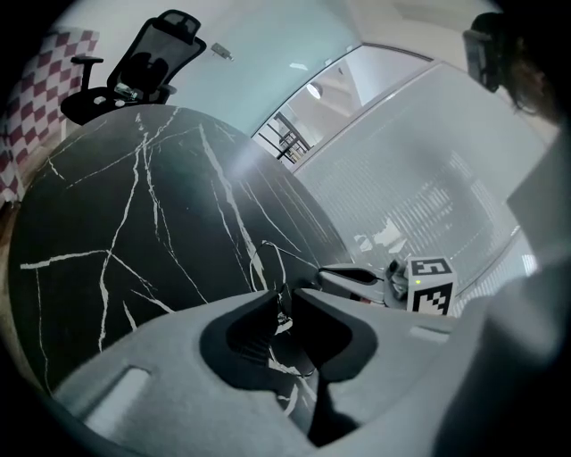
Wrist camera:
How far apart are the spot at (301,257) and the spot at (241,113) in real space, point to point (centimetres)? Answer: approx. 165.8 centimetres
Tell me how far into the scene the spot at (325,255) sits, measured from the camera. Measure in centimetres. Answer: approx. 33.4 centimetres
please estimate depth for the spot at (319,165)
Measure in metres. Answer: approx. 0.824 metres
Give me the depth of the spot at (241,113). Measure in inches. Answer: approx. 45.9 inches
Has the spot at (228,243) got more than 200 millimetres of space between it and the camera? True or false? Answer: false
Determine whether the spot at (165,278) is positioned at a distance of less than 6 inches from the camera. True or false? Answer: true
